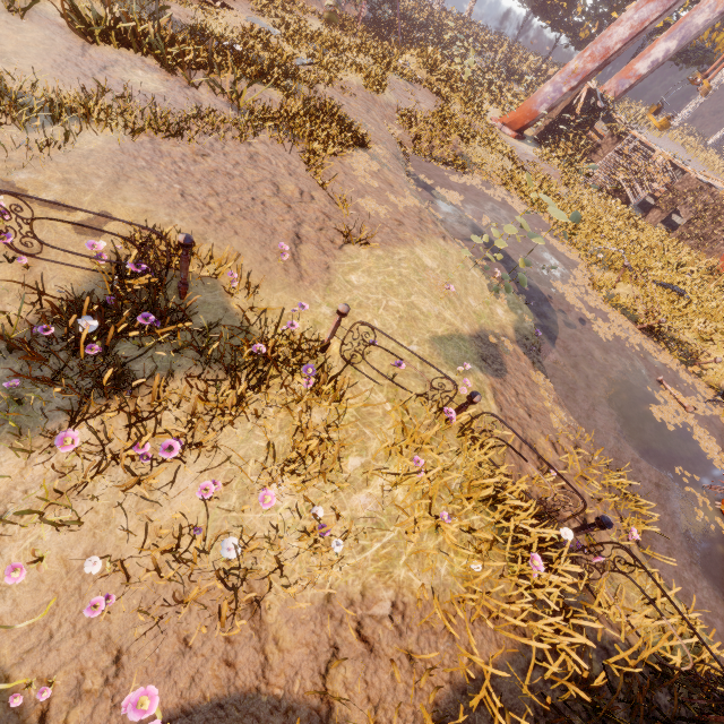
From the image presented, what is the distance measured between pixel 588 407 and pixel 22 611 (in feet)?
30.7

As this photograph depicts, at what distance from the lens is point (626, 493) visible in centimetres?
670

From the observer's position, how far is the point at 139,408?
3.77 metres

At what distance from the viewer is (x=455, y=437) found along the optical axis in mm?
4820

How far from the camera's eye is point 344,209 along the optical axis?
8047 millimetres

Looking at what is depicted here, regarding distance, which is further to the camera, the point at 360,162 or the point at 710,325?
the point at 710,325

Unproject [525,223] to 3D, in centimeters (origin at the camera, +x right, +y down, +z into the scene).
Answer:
(353, -299, 781)

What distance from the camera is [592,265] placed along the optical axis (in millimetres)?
14492

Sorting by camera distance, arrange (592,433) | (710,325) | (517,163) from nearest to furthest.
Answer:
(592,433), (710,325), (517,163)

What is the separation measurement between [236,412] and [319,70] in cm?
1549

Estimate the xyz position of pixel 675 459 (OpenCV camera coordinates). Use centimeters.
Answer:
(713, 222, 822)

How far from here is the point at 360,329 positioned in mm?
5797

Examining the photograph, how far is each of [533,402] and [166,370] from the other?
6364 millimetres

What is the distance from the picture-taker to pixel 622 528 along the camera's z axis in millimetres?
5852

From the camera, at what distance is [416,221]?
9.32 meters

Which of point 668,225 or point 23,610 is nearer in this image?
point 23,610

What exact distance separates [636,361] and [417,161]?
10208mm

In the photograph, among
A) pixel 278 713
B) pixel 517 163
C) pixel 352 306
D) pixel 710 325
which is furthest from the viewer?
pixel 517 163

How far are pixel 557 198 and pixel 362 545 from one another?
63.6ft

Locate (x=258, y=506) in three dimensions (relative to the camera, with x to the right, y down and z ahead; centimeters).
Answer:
(-101, 141, 354)

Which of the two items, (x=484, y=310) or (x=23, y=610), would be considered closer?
(x=23, y=610)

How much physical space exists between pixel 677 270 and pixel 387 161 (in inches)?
616

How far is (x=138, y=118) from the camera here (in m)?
6.97
